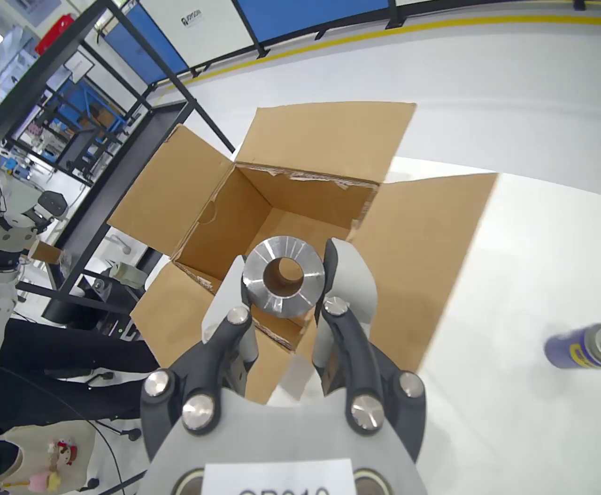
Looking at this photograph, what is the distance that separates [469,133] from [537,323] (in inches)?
47.22

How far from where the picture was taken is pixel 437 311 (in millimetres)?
175

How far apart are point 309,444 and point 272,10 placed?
306.4cm

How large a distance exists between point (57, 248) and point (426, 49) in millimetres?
2324

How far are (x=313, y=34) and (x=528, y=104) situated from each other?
84.17 inches

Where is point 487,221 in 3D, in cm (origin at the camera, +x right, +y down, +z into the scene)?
(31.5, -4.3, 35.7)

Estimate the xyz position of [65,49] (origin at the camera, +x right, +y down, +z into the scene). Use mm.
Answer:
(-641, -556, 541)

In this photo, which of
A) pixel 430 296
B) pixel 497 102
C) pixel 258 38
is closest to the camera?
pixel 430 296

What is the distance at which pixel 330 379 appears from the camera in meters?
0.08

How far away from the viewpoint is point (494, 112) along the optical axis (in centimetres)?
107.6

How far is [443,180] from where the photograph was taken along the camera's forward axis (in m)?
0.22

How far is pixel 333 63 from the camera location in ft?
6.12

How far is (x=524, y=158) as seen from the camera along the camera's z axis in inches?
36.49

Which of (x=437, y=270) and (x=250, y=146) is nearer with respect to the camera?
(x=437, y=270)

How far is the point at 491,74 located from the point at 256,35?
91.74 inches

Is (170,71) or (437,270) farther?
(170,71)

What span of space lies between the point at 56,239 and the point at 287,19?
8.758 feet

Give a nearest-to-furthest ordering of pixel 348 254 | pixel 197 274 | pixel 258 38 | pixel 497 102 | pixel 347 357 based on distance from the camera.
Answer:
pixel 347 357 < pixel 348 254 < pixel 197 274 < pixel 497 102 < pixel 258 38

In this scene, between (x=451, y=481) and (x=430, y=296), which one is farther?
(x=451, y=481)

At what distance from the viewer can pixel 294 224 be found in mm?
523

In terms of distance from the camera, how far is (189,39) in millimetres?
2609

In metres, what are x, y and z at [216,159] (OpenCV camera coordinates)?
(-0.156, -0.171, 0.442)

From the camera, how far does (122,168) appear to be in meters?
0.76
